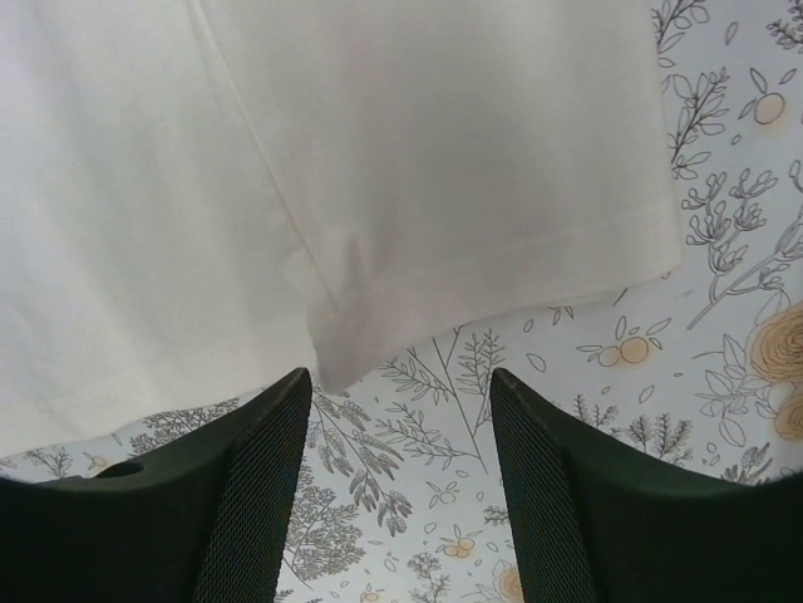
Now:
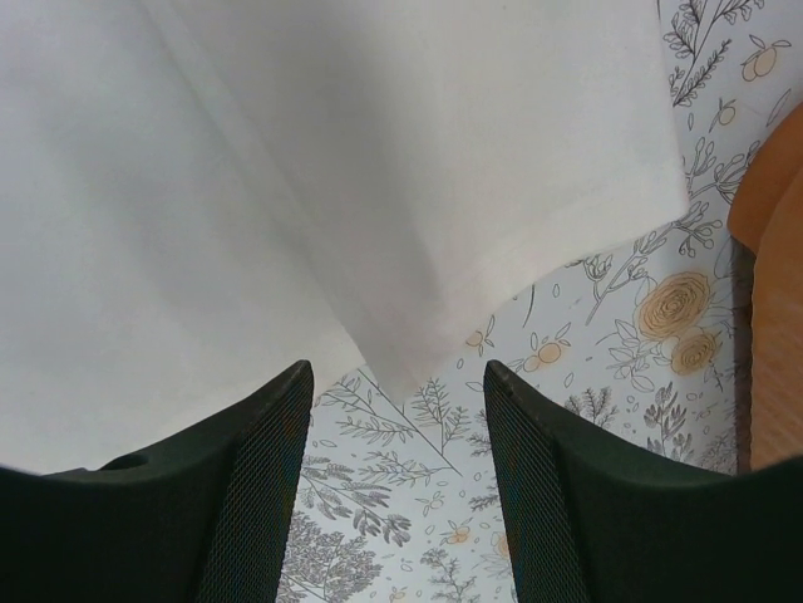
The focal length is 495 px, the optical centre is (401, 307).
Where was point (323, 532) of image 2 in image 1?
[314, 483]
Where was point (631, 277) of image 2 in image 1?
[762, 283]
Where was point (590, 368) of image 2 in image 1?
[676, 388]
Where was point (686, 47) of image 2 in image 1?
out of view
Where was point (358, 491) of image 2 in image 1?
[367, 447]
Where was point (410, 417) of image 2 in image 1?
[453, 375]
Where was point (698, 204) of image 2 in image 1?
out of view
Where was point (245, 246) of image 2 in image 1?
[339, 95]
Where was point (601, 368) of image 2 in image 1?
[689, 393]
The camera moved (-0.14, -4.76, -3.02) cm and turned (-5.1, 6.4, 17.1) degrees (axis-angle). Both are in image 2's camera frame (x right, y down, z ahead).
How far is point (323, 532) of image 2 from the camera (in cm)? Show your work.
Same point in image 1: (314, 483)
Lens distortion: small
With the camera's turn undone = (314, 483) rotated by (5.1, -6.4, -17.1) degrees = (309, 464)
Shift in y = 464 - 532 = -68 px
Pixels from centre = 464 - 307 = 157 px
Depth = (focal length * move down - pixels from centre * move ahead) / shift = (495 * (-4.76) - 157 * (-3.02)) / (-68) = (-2356.2 - (-474.14)) / (-68) = -1882.06 / (-68) = 27.7 cm
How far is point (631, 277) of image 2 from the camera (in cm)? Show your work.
Same point in image 1: (762, 283)
Lens distortion: small
With the camera's turn undone = (762, 283) rotated by (5.1, -6.4, -17.1) degrees = (662, 150)
Shift in y = 150 - 277 = -127 px
Pixels from centre = 150 - 307 = -157 px
Depth = (focal length * move down - pixels from centre * move ahead) / shift = (495 * (-4.76) - (-157) * (-3.02)) / (-127) = (-2356.2 - 474.14) / (-127) = -2830.34 / (-127) = 22.3 cm
